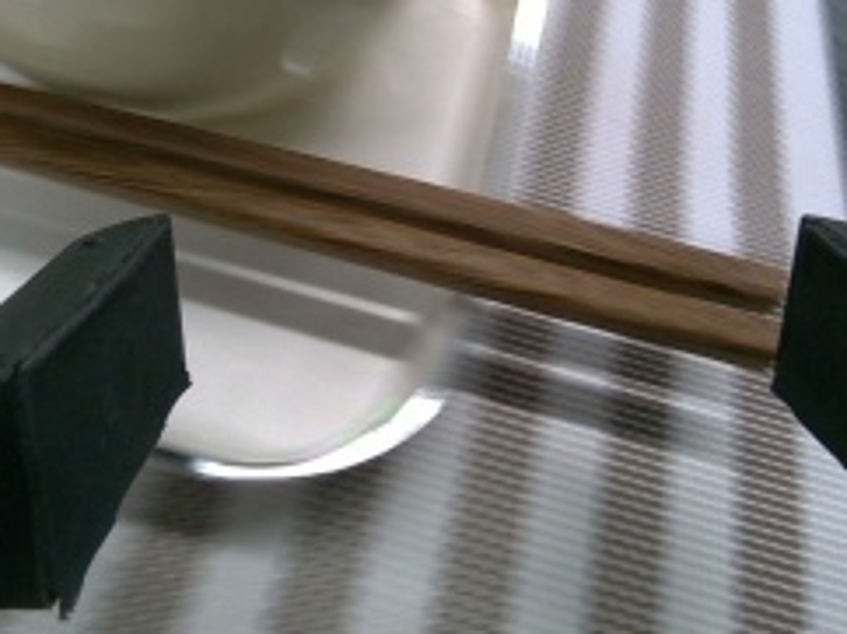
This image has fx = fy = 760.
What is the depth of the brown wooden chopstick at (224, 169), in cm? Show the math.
Physical size: about 1.4 cm
Opposite edges: (212, 218), (233, 137)
Size in pixels = sqrt((233 - 212)^2 + (218 - 137)^2) = 84 px
Depth = focal length * physical size / size in pixels = 760 * 1.4 / 84 = 12.7 cm
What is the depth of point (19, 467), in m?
0.063
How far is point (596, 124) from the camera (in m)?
0.176
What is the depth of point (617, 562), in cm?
11.9
